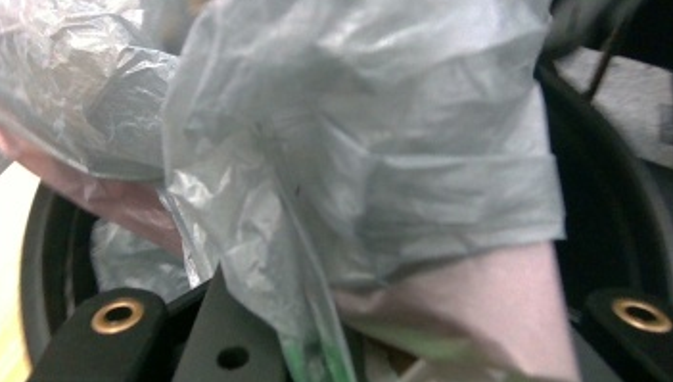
please estimate depth for the spot at x=4, y=242
Measure in millimeters. Leave out the unit.
Answer: 412
Depth of the spot at x=635, y=108 from the viewer (millimeters)? Leave out the unit.
Answer: 1503
is the spot at x=631, y=139 further away than 3000 millimetres from cam
Answer: No
What is the distance between the camera and the spot at x=616, y=73 (millimeters)? Leave out the unit.
Answer: 1591
Distance from camera to the spot at x=12, y=310: does it exceed 200 millimetres?
Answer: Yes
